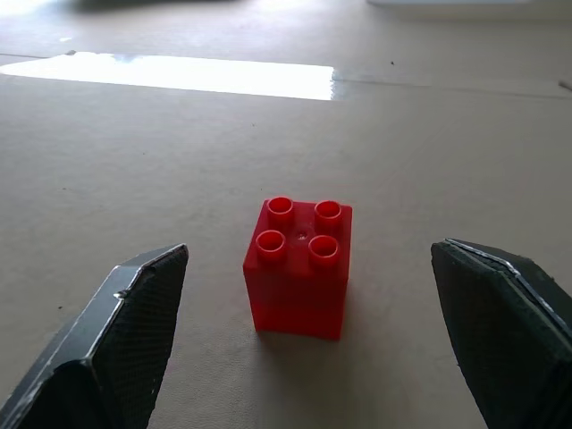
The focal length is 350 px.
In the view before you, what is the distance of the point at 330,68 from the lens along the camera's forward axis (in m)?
0.29

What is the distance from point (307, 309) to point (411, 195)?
90mm

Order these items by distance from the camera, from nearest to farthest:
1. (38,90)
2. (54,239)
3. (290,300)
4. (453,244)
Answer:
(453,244) → (290,300) → (54,239) → (38,90)

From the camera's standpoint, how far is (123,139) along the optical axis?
22.4 cm

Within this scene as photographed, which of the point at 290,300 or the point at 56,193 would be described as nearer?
the point at 290,300

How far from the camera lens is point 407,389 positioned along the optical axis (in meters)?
0.11

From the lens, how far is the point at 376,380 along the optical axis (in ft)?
0.37

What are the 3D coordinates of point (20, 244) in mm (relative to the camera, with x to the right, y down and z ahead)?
(-121, 13, 162)

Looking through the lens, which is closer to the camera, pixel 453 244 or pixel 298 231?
pixel 453 244

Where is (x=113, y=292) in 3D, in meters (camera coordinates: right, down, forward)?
(-0.032, 0.015, 0.069)

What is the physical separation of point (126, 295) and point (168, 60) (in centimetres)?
29.9

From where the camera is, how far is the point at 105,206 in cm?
17.9

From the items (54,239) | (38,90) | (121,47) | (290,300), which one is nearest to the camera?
(290,300)

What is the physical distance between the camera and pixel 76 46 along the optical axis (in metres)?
0.35

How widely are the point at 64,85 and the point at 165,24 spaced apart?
155 mm

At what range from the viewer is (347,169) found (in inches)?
7.57

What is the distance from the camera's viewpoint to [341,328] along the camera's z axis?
0.13 meters

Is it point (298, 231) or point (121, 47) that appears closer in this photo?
point (298, 231)

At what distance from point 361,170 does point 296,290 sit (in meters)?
0.10

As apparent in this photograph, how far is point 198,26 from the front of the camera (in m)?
0.38

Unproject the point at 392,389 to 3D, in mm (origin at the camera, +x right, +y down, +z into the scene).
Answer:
(35, 54, 111)

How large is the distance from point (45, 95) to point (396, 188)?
0.900 feet

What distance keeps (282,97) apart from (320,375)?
0.20 meters
